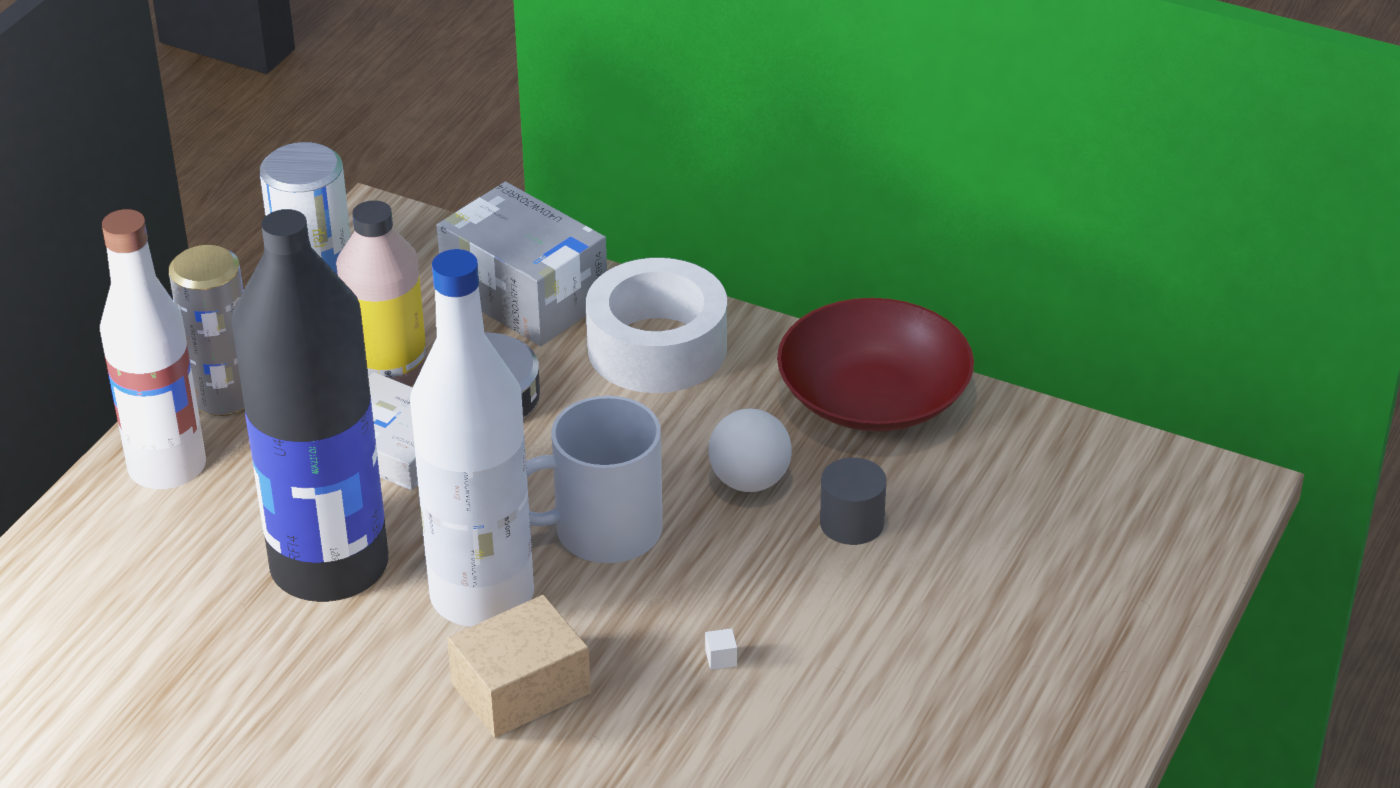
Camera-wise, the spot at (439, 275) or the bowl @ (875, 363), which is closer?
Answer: spot at (439, 275)
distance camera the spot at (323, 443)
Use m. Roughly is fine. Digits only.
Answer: 1.9
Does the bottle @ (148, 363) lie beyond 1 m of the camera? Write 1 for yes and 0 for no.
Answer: 1
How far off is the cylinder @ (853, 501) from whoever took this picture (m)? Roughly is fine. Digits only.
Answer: 2.0
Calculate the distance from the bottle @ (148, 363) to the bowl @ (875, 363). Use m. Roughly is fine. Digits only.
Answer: 0.6
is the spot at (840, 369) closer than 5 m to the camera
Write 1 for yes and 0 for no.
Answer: 1
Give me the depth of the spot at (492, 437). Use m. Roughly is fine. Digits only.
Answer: 1.8
